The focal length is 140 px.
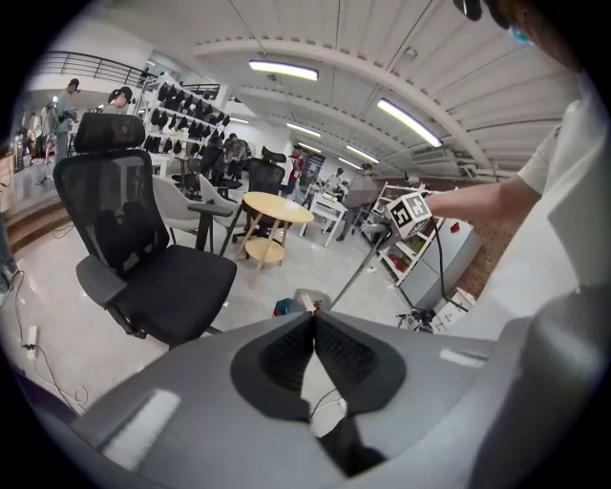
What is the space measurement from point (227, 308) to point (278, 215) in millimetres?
772

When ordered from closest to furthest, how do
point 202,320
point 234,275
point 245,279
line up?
point 202,320 → point 234,275 → point 245,279

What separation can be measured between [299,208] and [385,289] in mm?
1828

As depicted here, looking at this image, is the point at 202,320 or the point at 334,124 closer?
the point at 202,320

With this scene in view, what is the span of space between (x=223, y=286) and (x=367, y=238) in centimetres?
439.2

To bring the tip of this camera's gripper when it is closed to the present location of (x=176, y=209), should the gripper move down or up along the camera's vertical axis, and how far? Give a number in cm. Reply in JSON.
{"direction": "up", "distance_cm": 26.3}

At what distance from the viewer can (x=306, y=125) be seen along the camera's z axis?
4.163 meters

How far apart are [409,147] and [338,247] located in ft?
10.280

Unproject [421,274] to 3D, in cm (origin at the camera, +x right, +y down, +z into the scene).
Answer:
(178.8, 48.4, 191.7)

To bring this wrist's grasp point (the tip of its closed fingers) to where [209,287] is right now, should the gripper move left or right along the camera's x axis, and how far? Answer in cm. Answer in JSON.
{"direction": "left", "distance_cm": 44.4}

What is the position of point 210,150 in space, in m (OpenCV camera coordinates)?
(-1.316, -1.261, 1.508)

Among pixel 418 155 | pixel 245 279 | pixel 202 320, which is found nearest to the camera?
pixel 202 320

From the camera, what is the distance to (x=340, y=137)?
168.57 inches

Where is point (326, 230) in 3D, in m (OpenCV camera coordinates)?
(0.389, -0.303, 3.187)

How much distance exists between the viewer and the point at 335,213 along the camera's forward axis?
8.568 ft

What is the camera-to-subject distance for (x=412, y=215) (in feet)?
0.873

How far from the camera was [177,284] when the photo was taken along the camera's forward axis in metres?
0.483

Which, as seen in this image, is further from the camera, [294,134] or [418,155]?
[294,134]

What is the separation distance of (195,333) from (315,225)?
10.494 feet

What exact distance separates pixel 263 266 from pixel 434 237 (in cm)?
257.7

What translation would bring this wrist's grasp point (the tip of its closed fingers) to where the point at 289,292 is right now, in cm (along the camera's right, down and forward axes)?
(-18.7, 40.9, 121.1)

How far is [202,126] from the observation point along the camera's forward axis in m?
1.951

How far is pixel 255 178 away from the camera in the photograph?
1.530 metres

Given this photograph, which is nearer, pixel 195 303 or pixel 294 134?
pixel 195 303

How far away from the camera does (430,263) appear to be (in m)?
1.826

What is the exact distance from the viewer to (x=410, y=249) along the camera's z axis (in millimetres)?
2466

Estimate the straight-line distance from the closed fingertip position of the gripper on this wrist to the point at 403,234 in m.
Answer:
0.306
